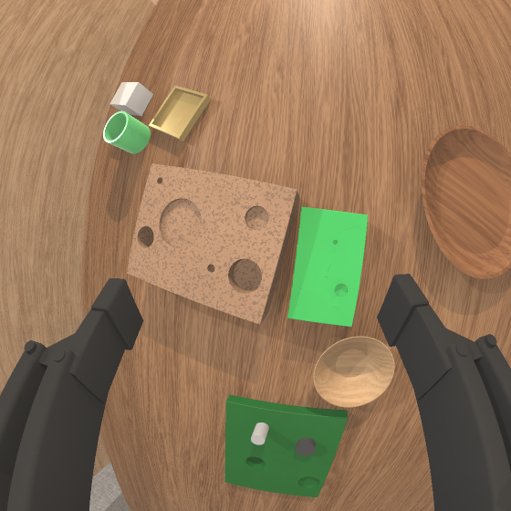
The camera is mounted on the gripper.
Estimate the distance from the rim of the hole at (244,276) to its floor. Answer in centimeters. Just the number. 1.7
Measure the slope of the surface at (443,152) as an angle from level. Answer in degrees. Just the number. 28
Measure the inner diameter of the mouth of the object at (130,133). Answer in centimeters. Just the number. 4.1
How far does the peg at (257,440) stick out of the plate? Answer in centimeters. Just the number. 2.6
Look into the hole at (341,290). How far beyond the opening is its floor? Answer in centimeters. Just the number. 0.3
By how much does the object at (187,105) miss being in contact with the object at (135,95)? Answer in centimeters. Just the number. 3.8
